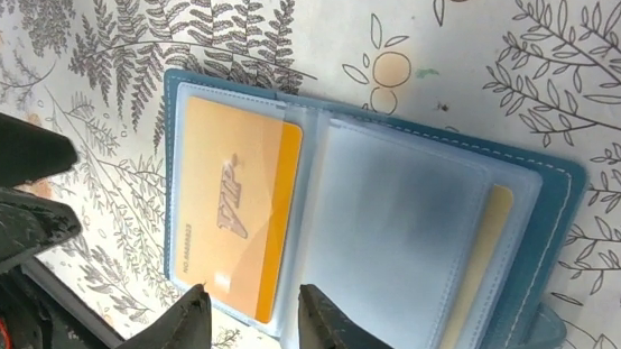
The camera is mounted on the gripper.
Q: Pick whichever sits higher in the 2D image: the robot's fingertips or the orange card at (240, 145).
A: In the 2D image, the orange card at (240, 145) appears higher than the robot's fingertips.
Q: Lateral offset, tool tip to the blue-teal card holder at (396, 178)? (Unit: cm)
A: 4.3 cm to the right, approximately.
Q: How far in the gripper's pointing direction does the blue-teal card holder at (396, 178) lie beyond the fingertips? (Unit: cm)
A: Around 2.5 cm forward.
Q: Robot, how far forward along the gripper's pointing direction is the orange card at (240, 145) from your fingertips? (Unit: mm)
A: Looks like 63 mm.
